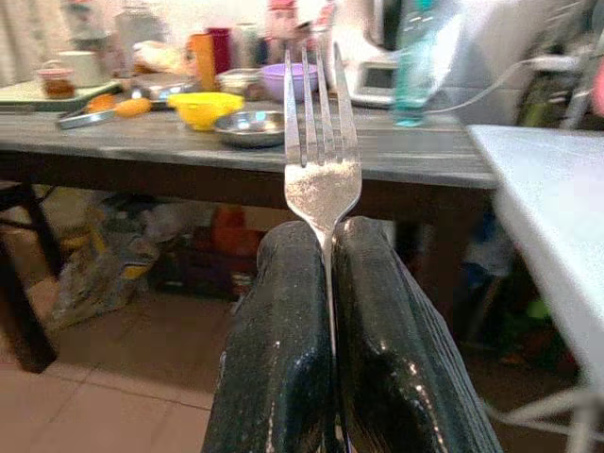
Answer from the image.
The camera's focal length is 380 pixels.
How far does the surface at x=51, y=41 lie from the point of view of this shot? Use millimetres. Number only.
1254
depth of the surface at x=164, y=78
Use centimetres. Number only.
90.3
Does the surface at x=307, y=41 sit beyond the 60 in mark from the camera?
no
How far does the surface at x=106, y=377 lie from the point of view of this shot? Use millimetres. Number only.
1089
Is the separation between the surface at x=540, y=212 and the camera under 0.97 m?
yes
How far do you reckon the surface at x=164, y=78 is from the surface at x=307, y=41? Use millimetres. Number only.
421
